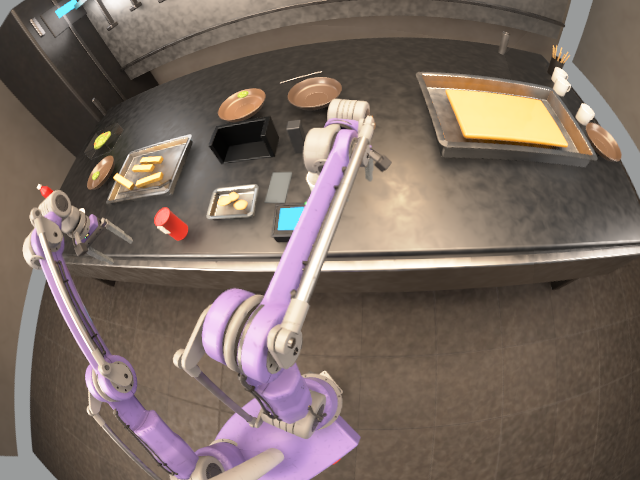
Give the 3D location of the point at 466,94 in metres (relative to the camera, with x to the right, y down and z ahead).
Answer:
(0.673, -0.669, 1.007)

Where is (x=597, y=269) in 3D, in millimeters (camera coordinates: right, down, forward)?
(1323, 141, 815)

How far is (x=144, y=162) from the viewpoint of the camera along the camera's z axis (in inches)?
49.00

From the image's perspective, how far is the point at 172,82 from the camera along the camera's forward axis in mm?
1707

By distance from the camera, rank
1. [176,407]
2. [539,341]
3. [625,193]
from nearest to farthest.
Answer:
1. [625,193]
2. [539,341]
3. [176,407]

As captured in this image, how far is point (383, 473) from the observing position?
1158 mm

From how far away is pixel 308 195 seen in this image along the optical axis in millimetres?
969

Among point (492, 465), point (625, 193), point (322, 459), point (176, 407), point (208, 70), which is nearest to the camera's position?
point (322, 459)

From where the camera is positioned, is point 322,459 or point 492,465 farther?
point 492,465

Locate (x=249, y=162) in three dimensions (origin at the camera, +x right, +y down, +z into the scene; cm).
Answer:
(-29.8, -32.8, 109.8)

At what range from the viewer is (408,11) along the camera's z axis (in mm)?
1560

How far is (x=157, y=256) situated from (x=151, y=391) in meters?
1.378

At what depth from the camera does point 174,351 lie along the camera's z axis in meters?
1.697

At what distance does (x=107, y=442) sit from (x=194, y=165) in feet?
8.203

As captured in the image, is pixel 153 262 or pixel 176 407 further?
pixel 176 407

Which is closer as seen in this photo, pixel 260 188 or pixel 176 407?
pixel 260 188

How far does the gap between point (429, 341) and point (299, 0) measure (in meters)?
2.610

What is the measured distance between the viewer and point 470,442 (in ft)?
3.717

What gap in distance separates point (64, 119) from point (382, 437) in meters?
3.768

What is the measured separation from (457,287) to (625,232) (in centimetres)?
87.4

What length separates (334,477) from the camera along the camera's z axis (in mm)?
1192

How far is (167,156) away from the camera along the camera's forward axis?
124.4 centimetres

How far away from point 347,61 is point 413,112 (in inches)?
23.42
